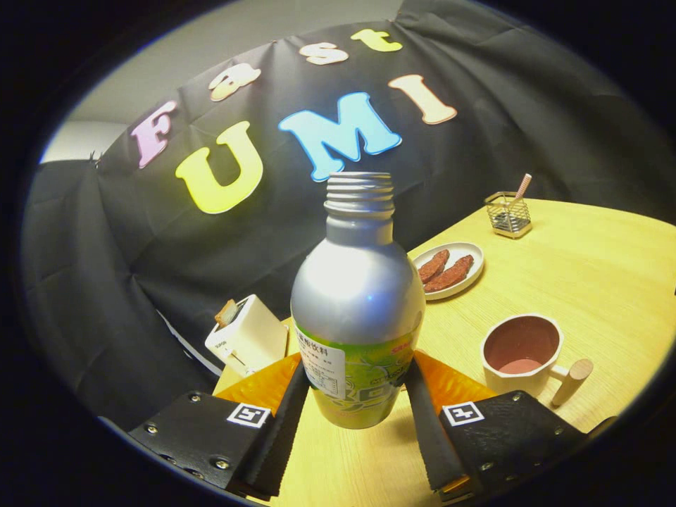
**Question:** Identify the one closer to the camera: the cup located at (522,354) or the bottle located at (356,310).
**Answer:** The bottle

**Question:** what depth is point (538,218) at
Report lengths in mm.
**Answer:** ~419 millimeters

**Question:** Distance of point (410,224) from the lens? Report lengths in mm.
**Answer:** ~744 millimeters

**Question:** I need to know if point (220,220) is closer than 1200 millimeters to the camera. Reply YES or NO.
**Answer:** YES

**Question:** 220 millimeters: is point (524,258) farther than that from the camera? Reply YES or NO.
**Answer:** YES

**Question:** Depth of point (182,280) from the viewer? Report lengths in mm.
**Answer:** ~684 millimeters

